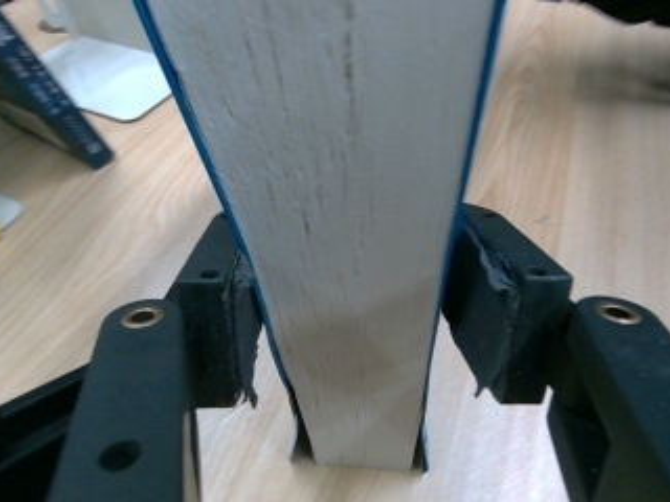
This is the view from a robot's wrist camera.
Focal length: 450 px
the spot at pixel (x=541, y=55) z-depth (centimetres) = 37
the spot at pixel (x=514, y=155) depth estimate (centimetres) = 28
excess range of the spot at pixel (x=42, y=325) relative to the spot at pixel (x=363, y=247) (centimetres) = 12
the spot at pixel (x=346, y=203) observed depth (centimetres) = 7
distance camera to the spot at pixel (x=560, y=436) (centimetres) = 7
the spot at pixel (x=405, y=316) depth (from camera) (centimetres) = 8
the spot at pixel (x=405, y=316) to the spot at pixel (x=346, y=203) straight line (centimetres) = 3
